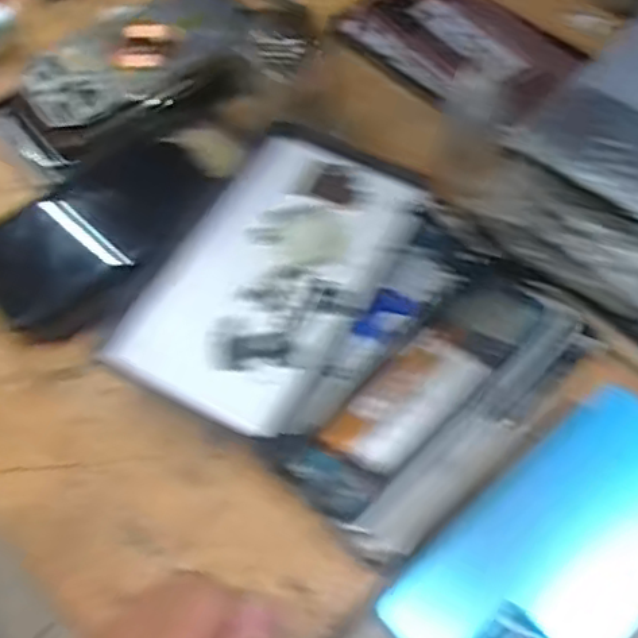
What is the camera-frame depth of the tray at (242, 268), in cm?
47.5
